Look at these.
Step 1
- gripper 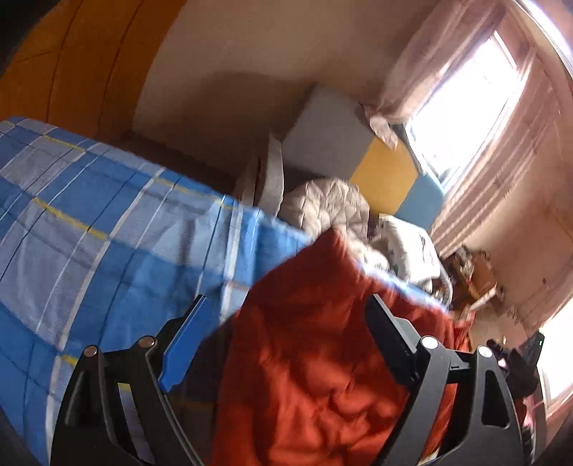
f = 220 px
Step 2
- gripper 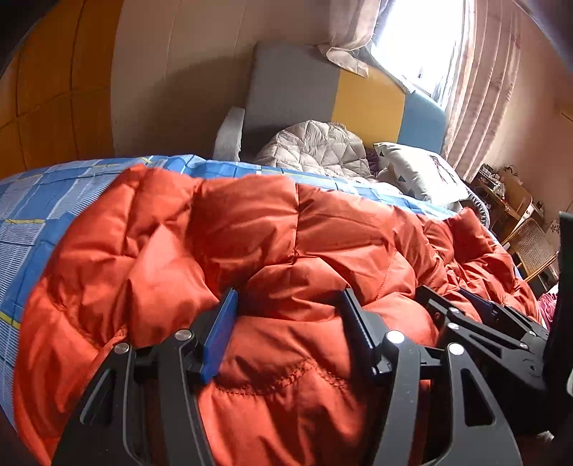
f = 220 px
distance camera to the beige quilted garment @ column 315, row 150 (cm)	71
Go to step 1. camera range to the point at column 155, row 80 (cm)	83
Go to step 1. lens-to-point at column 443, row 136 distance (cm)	111
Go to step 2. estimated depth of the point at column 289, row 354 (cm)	8
